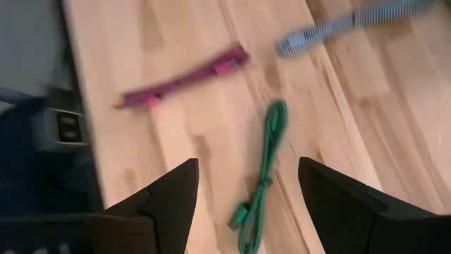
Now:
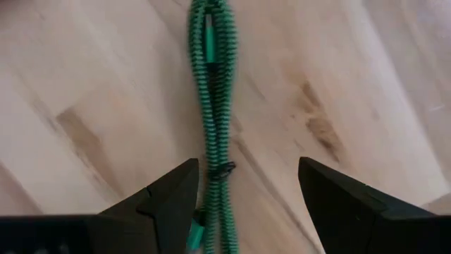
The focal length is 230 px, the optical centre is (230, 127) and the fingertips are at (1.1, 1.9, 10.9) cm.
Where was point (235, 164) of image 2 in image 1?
[273, 182]
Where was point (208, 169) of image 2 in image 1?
[259, 179]
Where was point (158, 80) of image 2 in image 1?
[246, 132]
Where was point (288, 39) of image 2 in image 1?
[313, 128]
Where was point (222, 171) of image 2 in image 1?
[265, 182]
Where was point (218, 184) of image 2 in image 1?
[262, 188]
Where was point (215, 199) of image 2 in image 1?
[257, 195]
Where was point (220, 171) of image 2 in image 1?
[264, 181]
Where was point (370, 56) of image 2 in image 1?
[353, 138]
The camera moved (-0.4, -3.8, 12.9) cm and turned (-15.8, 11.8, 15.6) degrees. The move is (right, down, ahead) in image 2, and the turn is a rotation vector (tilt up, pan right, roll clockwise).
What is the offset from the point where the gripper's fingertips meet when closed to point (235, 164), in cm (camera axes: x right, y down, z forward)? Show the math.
Match in image 1: (273, 182)
Lens distortion: small
Without the rotation = (273, 182) rotated by (15.8, -11.8, -15.6) degrees = (229, 111)
Shift in y = 111 - 164 = -53 px
Pixels from centre = 111 - 127 = -16 px
Depth = (focal length * move down - pixels from centre * move ahead) / shift = (230 * (-3.8) - (-16) * 12.9) / (-53) = (-874 - (-206.4)) / (-53) = -667.6 / (-53) = 12.6 cm
Right of the camera = (x - centre x) * depth / focal length = (235 - 230) * 12.6 / 230 = 0.3 cm
Down from the camera = (y - centre y) * depth / focal length = (164 - 127) * 12.6 / 230 = 2.0 cm
Offset = (right, down, depth) - fingertips = (0.3, 2.0, 12.6) - (1.1, 1.9, 10.9) = (-0.8, 0.1, 1.7) cm
Between the fingers? no
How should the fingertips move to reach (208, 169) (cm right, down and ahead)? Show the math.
Match in image 1: (259, 179)
Lens distortion: small
Without the rotation = (259, 179) rotated by (15.8, -11.8, -15.6) degrees = (216, 112)
Shift in y = 112 - 169 = -57 px
Pixels from centre = 112 - 127 = -15 px
Depth = (focal length * move down - pixels from centre * move ahead) / shift = (230 * (-3.8) - (-15) * 12.9) / (-57) = (-874 - (-193.5)) / (-57) = -680.5 / (-57) = 11.9 cm
Right of the camera = (x - centre x) * depth / focal length = (208 - 230) * 11.9 / 230 = -1.1 cm
Down from the camera = (y - centre y) * depth / focal length = (169 - 127) * 11.9 / 230 = 2.2 cm
Offset = (right, down, depth) - fingertips = (-1.1, 2.2, 11.9) - (1.1, 1.9, 10.9) = (-2.2, 0.3, 1.0) cm
Between the fingers? maybe
